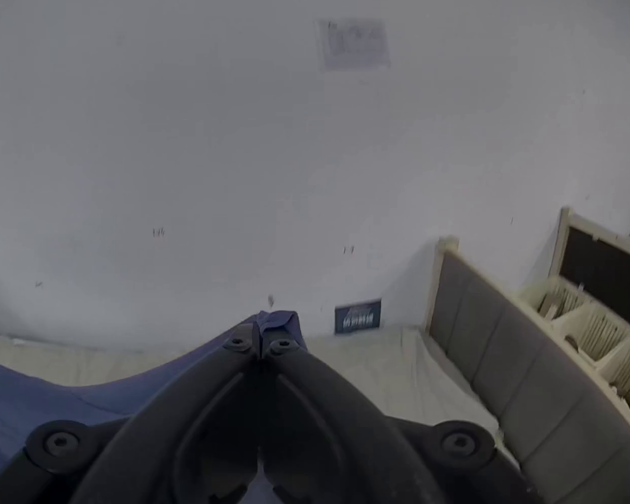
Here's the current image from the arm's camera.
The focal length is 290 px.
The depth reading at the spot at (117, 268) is 0.844 metres.
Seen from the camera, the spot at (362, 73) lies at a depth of 0.738 metres.
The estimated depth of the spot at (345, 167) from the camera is 0.845 metres.
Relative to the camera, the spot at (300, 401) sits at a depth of 0.075 metres.
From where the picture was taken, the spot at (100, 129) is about 0.651 metres away.
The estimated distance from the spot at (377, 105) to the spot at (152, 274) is 0.921 metres.
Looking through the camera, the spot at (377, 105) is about 0.786 metres away.
